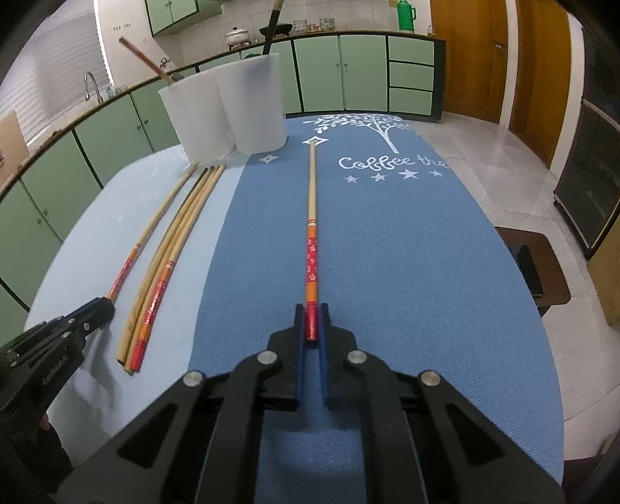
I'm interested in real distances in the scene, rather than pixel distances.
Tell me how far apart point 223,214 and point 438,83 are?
2069 mm

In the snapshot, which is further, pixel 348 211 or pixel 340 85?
pixel 340 85

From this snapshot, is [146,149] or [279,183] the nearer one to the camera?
[279,183]

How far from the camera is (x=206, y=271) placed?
160 millimetres

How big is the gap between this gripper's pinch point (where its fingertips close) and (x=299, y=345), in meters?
0.040

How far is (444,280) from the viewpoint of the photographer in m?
0.132

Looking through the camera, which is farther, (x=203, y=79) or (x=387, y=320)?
(x=203, y=79)

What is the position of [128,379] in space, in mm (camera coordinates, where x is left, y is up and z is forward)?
(122, -84, 107)

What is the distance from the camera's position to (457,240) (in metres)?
0.151

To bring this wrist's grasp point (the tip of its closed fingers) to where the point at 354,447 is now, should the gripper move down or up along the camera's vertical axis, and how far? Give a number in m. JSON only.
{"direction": "down", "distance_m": 0.052}

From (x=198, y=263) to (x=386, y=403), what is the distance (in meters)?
0.158

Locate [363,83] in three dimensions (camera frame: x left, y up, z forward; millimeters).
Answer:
(-423, 1377, 1527)

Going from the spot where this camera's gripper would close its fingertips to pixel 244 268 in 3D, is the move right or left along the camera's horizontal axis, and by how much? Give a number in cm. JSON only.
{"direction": "left", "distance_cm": 4.6}

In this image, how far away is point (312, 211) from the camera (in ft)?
0.593

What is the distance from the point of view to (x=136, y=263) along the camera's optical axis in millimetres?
177

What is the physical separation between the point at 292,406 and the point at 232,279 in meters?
0.104

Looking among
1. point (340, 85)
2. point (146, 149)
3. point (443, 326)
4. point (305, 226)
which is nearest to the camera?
point (443, 326)

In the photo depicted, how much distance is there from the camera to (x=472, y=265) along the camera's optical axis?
0.135 meters

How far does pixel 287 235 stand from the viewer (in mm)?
173

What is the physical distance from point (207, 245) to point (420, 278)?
157 millimetres

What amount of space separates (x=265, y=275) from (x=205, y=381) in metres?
0.091

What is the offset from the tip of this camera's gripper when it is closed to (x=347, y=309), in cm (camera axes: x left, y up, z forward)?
(-1.9, 0.6, 0.1)

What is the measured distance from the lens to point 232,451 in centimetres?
4.0

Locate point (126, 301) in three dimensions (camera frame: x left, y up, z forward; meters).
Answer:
(0.152, -0.039, 0.150)

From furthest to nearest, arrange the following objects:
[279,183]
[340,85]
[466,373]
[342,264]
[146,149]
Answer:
[340,85]
[146,149]
[279,183]
[342,264]
[466,373]

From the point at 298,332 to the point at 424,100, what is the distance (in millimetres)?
2129

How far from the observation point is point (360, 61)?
4.495ft
